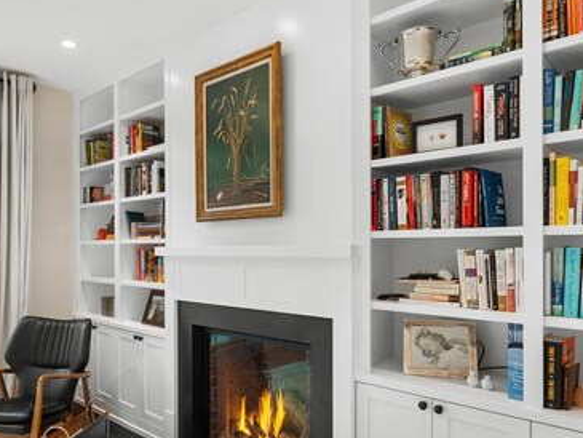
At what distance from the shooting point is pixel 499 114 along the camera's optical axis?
1.98m

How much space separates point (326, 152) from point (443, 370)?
1125 mm

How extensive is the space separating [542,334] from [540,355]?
0.08 m

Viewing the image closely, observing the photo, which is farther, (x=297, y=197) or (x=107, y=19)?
(x=107, y=19)

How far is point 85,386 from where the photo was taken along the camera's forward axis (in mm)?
3034

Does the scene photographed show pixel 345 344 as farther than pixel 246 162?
No

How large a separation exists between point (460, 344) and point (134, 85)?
121 inches

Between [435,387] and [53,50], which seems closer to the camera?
[435,387]

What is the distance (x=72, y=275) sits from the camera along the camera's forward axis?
403 centimetres

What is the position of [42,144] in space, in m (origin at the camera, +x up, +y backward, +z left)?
(0.62, -3.92, 2.09)

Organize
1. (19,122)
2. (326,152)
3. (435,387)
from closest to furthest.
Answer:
(435,387) → (326,152) → (19,122)

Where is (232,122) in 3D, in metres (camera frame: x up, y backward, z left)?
(0.54, -2.72, 0.34)

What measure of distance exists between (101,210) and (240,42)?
213cm

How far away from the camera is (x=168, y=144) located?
315 cm

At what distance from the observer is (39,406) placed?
2.50 m

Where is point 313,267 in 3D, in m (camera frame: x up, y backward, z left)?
(-0.25, -2.35, -0.10)

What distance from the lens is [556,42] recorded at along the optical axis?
1.83m

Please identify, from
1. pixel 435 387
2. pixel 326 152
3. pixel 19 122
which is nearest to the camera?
pixel 435 387

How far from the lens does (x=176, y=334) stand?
3013 mm

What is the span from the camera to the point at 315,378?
232 centimetres

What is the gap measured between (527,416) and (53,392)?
269 cm

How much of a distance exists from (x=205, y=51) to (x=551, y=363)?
2.44 m

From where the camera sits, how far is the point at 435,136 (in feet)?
7.19
